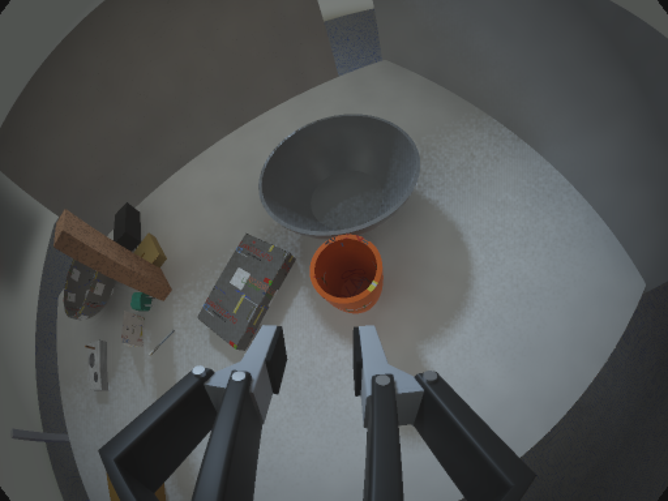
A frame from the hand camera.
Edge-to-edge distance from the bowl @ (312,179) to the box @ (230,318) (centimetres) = 3
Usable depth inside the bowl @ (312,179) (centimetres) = 6
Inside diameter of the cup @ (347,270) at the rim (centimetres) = 5
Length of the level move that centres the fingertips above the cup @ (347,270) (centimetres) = 6
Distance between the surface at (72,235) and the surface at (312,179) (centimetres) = 30
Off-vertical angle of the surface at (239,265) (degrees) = 90
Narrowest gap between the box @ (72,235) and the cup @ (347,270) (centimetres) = 24
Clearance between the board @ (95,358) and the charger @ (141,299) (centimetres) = 12
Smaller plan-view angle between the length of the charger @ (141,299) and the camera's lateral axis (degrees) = 1
